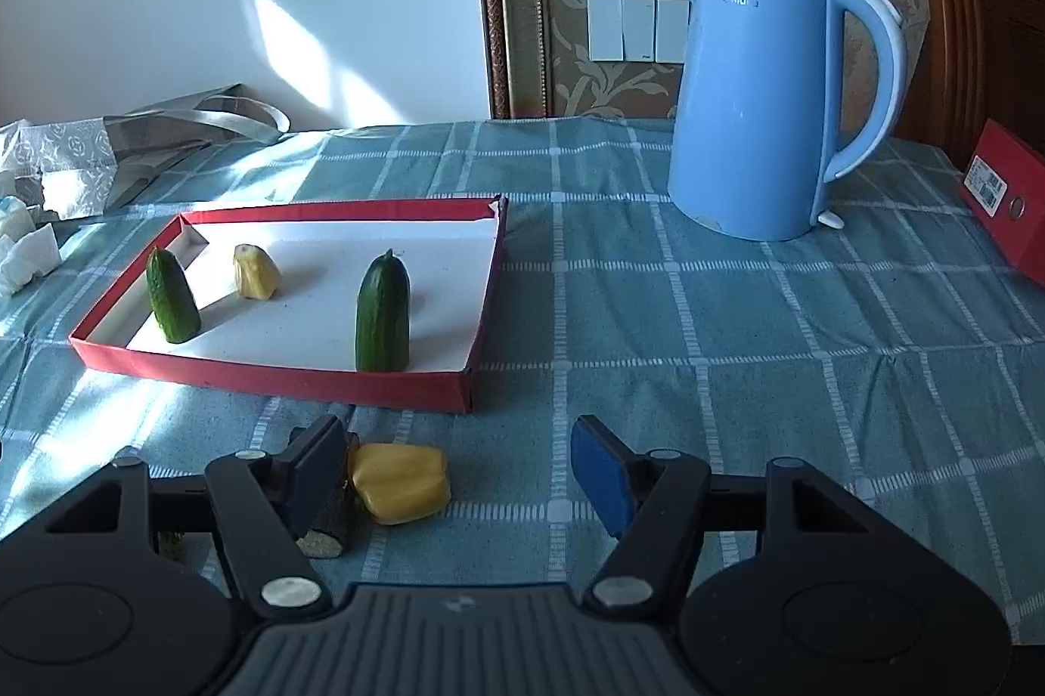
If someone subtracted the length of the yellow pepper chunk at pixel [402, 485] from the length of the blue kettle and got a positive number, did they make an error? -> no
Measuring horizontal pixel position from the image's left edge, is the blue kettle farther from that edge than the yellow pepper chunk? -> yes
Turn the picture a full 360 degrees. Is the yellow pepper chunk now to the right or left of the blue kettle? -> left
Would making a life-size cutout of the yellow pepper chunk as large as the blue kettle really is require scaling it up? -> yes
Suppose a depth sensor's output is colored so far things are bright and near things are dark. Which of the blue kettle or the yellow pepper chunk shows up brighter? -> the blue kettle
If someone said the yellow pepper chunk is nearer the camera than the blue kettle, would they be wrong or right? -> right
